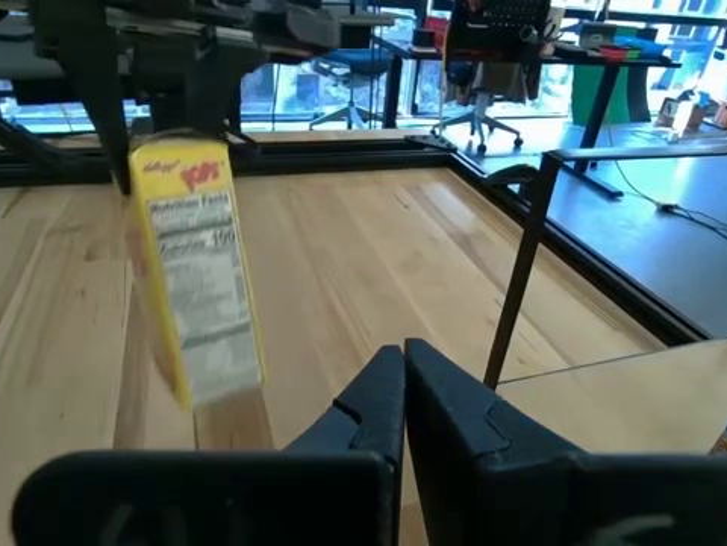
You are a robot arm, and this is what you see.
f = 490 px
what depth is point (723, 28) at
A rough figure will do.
approximately 421cm
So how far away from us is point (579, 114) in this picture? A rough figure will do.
approximately 364cm
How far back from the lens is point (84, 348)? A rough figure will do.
approximately 34cm
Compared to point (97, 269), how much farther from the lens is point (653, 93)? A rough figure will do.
approximately 403cm
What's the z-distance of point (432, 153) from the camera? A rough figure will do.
approximately 71cm
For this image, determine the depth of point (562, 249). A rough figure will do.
approximately 51cm
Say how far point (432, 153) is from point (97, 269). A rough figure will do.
approximately 47cm
